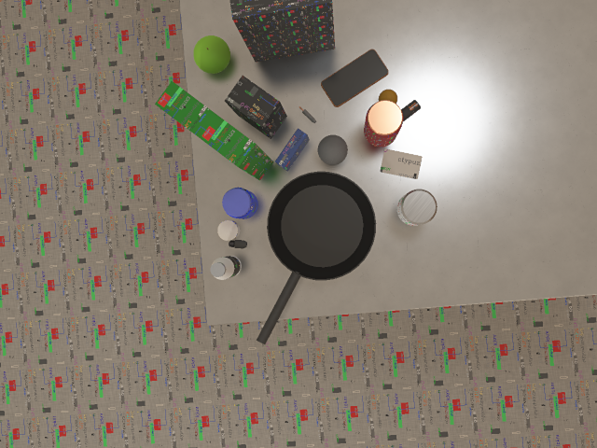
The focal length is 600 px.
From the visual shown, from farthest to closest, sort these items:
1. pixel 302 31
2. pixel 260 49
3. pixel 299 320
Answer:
pixel 299 320, pixel 260 49, pixel 302 31

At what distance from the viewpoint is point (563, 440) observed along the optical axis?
214.8 centimetres

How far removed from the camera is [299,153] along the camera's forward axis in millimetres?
1357

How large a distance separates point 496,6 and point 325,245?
2.158ft

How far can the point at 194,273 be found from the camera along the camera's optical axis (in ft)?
7.437

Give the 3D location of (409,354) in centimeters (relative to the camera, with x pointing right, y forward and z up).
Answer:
(41.0, 219.7, -47.9)

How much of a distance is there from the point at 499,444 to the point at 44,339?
1754 millimetres

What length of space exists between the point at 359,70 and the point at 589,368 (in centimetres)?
148.4

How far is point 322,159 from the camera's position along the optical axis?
1312 mm

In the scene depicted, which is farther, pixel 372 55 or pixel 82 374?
pixel 82 374

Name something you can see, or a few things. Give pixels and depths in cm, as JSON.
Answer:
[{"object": "bottle", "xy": [226, 267], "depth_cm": 124.3}, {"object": "card", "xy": [401, 163], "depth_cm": 134.2}, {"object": "jar", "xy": [240, 203], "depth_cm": 127.4}, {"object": "can", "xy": [417, 207], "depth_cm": 123.0}]

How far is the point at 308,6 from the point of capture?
3.570 feet

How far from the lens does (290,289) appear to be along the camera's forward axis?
51.50 inches

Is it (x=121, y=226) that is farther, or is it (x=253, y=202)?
(x=121, y=226)

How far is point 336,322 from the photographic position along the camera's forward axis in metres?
2.221

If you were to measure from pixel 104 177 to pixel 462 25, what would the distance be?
1.499m

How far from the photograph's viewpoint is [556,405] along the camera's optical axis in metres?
2.152

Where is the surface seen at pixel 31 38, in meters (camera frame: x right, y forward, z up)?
(-1.045, 2.335, 0.724)
